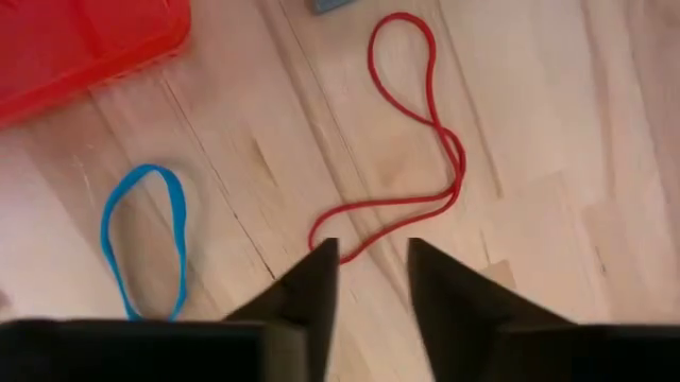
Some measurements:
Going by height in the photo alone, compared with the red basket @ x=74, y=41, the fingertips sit lower.
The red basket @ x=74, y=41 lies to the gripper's left.
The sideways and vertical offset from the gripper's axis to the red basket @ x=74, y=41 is 0.112m left and 0.064m up.
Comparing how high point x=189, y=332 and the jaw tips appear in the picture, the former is lower.
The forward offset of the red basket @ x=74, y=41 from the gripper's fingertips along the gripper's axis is 0.047m.
